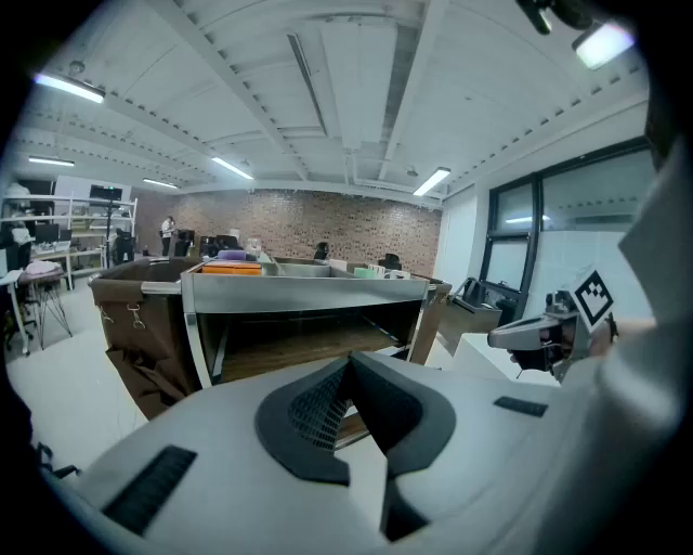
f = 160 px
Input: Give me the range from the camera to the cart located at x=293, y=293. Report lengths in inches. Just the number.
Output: 13.5
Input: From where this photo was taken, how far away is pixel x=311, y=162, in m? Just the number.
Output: 2.834
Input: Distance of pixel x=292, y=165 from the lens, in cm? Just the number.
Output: 272.1
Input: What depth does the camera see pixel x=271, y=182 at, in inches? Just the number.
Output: 130.4
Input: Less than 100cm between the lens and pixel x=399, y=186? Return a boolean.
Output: false
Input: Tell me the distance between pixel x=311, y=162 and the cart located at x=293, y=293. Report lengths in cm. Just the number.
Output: 345.2
